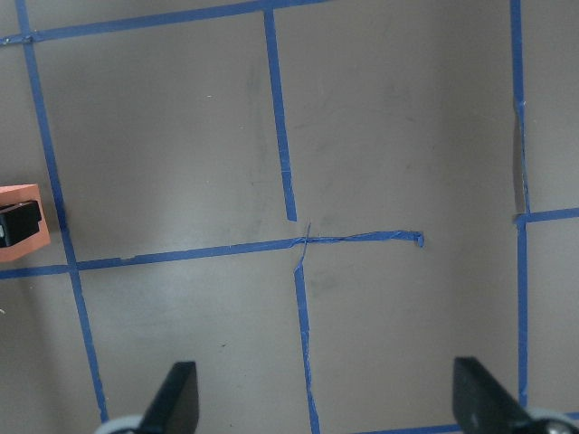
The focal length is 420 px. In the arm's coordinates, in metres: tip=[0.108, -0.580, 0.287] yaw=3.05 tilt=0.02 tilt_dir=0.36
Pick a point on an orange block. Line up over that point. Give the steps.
Orange block: pixel (13, 193)
Spot straight below the gripper: (310, 242)
Gap right in the picture ≈ -0.282 m
Gap up in the picture ≈ 0.059 m
Picture right, in the arm's axes = (cos(yaw), sin(yaw)) = (cos(3.05), sin(3.05)) = (-0.996, 0.091)
Picture up, in the arm's axes = (-sin(yaw), cos(yaw)) = (-0.091, -0.996)
Move = gap right × picture right + gap up × picture up = -0.282 × (-0.996, 0.091) + 0.059 × (-0.091, -0.996) = (0.276, -0.084) m
Goal = tip + move = (0.108, -0.580) + (0.276, -0.084) = (0.384, -0.664) m
Length of the move = √(0.276² + (-0.084)²) = 0.288 m
Lined up already (within 0.02 m)? 0.288 ≥ 0.02, so no
